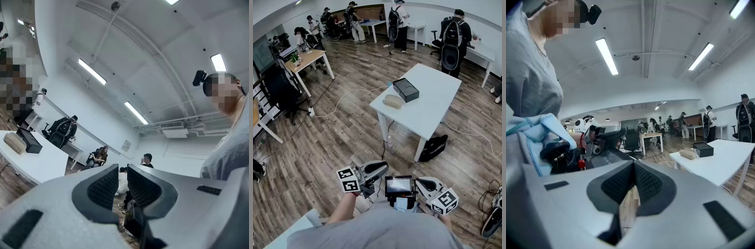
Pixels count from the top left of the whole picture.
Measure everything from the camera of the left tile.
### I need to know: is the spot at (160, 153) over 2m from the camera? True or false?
true

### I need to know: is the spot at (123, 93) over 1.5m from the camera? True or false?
true

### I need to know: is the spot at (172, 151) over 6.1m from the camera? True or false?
false

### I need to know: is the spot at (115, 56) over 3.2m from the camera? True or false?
false

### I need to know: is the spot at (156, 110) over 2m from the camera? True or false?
true

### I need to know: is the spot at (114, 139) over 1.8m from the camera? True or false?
true

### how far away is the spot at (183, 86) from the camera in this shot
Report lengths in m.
about 1.55m

